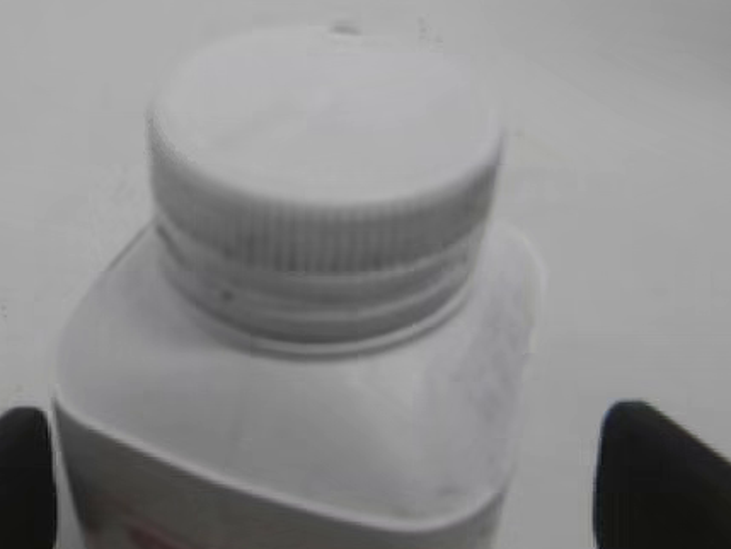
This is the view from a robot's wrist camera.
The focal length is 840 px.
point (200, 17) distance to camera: 37 cm
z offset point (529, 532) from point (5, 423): 8 cm
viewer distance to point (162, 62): 34 cm
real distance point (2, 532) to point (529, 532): 12 cm
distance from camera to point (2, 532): 10 cm
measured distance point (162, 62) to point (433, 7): 13 cm
